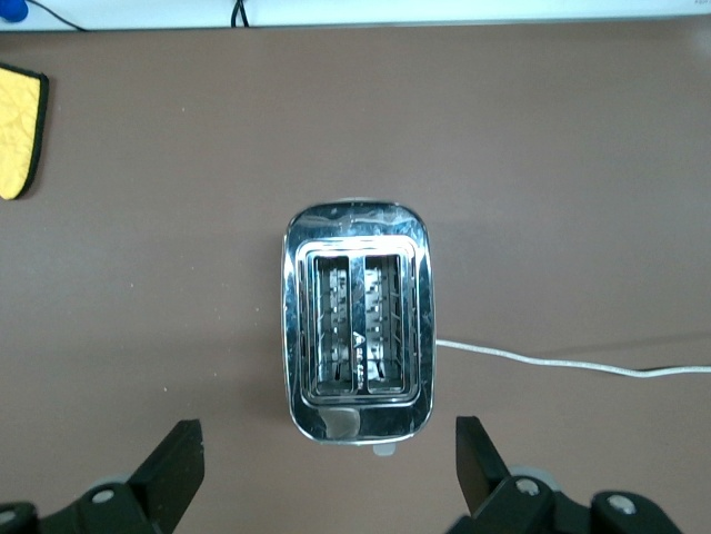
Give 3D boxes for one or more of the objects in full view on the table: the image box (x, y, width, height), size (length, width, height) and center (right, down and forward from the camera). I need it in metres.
1. silver toaster: [282, 199, 153, 246], [0.244, 0.149, 0.185], [0.002, 0.058, 0.522] m

